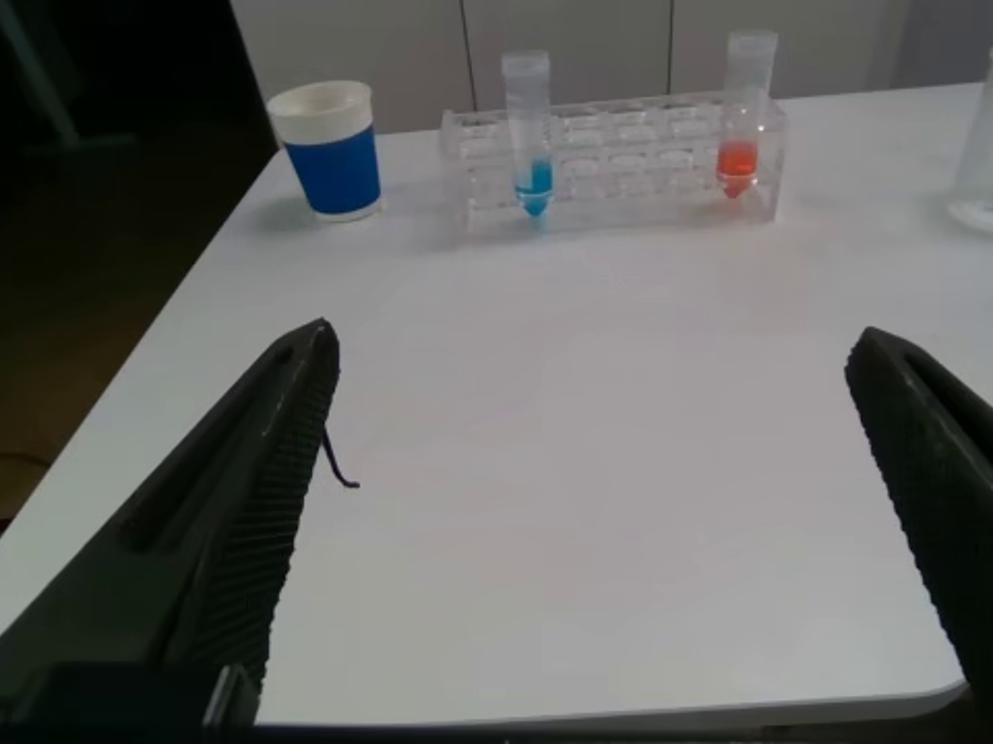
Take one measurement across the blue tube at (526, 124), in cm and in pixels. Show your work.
Actual size ≈ 10.6 cm
Opposite edges: (525, 52), (529, 214)
Size in the image = √((529 - 525)² + (214 - 52)²) = 162 px
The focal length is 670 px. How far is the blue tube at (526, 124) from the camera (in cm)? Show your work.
Distance from the camera = focal length · actual size / size in the image = 670 · 10.6 / 162 = 43.8 cm
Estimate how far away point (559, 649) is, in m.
0.257
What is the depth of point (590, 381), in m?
0.371
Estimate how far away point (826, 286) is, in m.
0.421
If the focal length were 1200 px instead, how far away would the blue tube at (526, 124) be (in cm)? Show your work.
Distance from the camera = focal length · actual size / size in the image = 1200 · 10.6 / 162 = 78.5 cm
